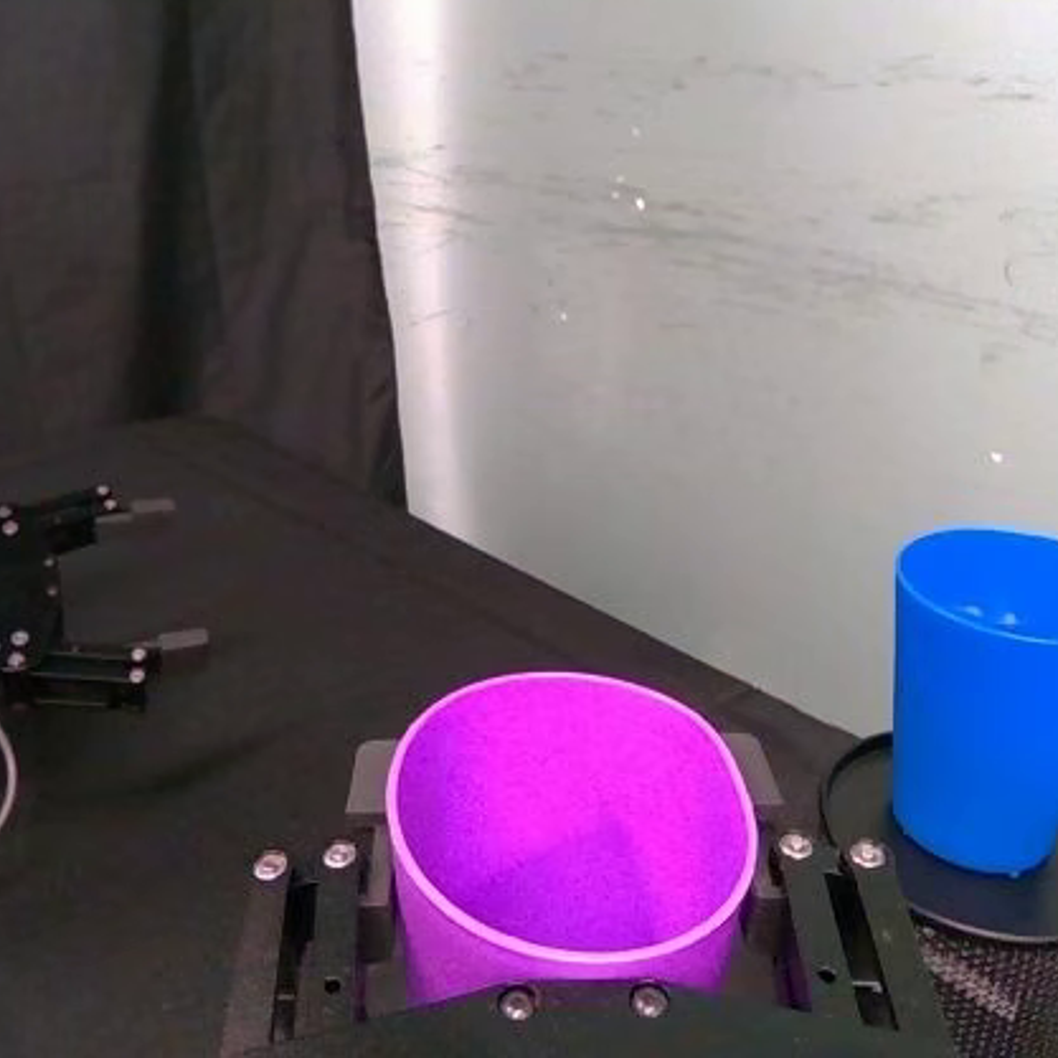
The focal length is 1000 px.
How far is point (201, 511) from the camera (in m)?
0.716
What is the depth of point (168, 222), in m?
0.867
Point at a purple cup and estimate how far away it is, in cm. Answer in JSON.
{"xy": [574, 830], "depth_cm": 16.5}
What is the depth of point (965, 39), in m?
0.624
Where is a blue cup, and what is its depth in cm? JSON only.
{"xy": [1041, 650], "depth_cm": 23.8}
